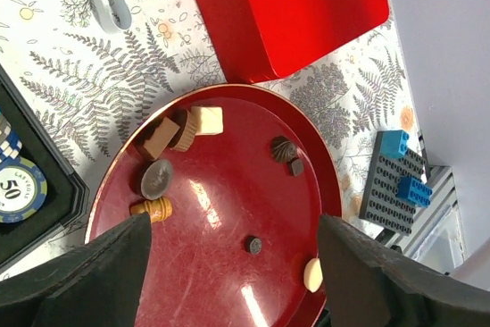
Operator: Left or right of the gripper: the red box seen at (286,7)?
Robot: right
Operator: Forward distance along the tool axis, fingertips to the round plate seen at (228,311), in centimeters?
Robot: 6.5 centimeters
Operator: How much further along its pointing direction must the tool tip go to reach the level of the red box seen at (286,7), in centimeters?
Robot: 24.1 centimeters
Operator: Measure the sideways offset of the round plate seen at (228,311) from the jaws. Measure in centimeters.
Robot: left: 1.2 centimeters
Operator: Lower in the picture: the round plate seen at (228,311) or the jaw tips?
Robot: the round plate seen at (228,311)
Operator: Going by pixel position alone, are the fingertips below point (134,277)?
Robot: no
